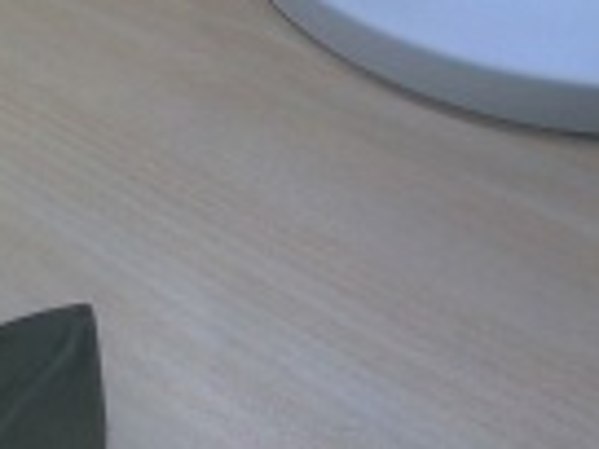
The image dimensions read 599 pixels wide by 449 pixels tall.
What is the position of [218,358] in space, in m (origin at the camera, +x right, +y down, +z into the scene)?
(-0.013, 0.023, 0.162)

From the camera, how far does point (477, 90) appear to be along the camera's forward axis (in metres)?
0.179

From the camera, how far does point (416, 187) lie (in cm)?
17.6

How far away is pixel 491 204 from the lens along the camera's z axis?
0.171 m

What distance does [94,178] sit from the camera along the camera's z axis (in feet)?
0.628

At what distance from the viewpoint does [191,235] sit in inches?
7.04

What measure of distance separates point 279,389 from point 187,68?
3.13 inches

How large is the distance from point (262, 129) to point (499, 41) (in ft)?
0.160

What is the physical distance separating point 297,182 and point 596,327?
0.204ft

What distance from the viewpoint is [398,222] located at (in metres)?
0.172

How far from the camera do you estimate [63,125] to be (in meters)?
0.202

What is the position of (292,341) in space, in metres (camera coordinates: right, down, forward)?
(-0.001, 0.020, 0.161)

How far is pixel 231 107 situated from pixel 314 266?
44 mm

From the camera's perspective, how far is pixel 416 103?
18.8cm

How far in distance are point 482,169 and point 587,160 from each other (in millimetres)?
19

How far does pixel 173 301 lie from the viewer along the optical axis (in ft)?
0.560

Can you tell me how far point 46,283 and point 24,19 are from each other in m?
0.074

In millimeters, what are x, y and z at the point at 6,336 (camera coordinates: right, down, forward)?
(-27, 10, 91)
